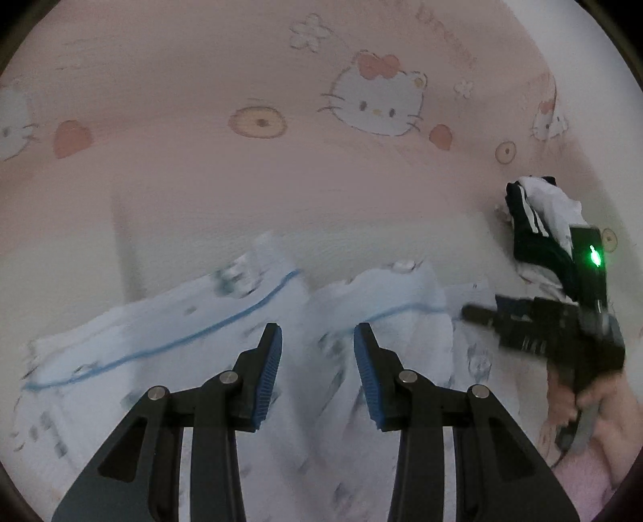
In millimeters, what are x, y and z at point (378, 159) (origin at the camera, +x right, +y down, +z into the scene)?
(85, -155, 322)

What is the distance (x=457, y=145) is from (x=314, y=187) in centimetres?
36.7

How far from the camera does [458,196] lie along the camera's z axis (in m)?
0.341

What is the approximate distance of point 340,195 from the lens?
257 mm

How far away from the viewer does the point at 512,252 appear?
1.026 feet

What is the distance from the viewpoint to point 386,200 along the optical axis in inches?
10.90

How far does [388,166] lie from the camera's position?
32.0cm

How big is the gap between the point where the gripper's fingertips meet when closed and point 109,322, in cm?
15.7

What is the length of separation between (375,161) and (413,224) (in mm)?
112

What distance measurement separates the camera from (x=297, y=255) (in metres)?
0.206

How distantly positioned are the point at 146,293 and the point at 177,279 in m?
0.029

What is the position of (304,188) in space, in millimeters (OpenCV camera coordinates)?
(-16, -82, 246)

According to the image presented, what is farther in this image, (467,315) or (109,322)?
(467,315)

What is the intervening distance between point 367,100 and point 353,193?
0.186 meters

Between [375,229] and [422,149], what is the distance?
0.259 meters

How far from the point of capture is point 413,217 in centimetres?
27.8

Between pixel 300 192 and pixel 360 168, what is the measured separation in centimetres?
10.3

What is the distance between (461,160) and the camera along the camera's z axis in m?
0.418

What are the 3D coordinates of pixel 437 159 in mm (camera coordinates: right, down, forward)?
(217, -200, 385)

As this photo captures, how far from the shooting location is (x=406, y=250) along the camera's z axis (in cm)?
24.5

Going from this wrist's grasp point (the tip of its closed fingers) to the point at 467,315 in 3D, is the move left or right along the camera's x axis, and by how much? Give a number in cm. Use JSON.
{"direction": "right", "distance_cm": 15.4}
